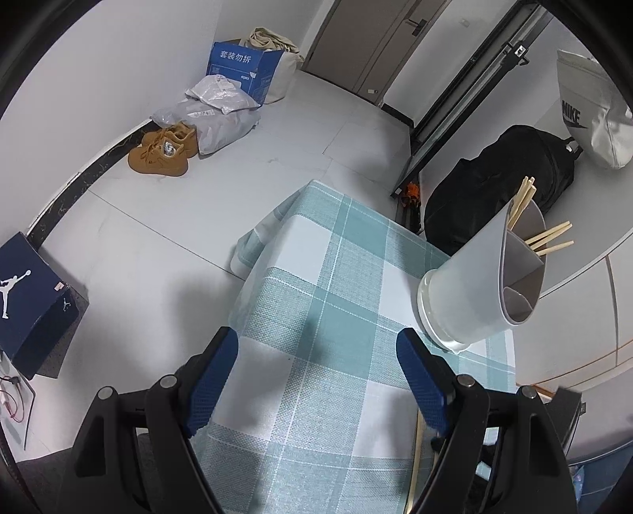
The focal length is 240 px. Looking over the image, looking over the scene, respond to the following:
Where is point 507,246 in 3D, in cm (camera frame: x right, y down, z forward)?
(18.8, -2.4, 18.5)

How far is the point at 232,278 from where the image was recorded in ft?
2.132

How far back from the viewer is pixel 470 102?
0.620 m

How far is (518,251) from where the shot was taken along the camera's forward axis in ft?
0.616

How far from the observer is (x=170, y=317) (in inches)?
20.93

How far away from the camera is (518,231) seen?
20.4 centimetres

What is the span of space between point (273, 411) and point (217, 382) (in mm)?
102

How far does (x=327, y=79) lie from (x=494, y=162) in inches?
85.87

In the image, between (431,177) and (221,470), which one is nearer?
(221,470)

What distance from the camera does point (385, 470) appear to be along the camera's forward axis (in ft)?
0.538

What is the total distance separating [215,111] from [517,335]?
1.295 m

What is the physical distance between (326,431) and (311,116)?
1.549 m

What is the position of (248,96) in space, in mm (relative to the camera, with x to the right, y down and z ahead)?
(-310, -799, 880)

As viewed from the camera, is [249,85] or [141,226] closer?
[141,226]

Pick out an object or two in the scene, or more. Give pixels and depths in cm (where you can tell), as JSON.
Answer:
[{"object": "blue carton", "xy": [245, 67], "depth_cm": 79.1}, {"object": "black backpack", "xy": [499, 174], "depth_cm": 40.7}, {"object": "blue shoe box", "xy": [28, 293]}]

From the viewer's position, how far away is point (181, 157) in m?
0.681

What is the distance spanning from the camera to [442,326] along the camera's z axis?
0.240 meters

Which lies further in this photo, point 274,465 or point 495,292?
point 495,292
